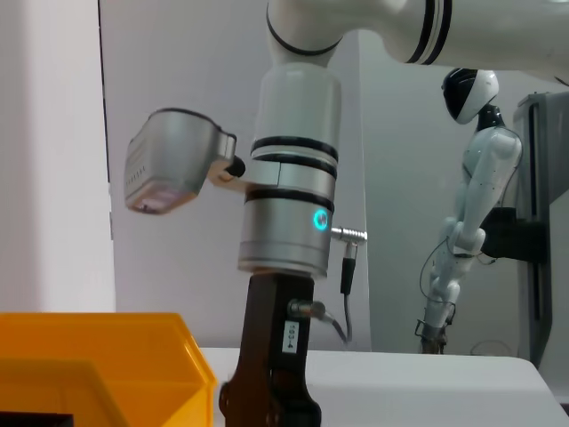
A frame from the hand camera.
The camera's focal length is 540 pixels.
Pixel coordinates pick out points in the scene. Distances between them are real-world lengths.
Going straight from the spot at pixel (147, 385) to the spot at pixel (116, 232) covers 43 cm.
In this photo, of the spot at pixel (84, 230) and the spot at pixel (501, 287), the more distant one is the spot at pixel (501, 287).
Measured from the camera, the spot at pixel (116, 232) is 86 cm away.
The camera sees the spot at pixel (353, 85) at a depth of 79 cm.
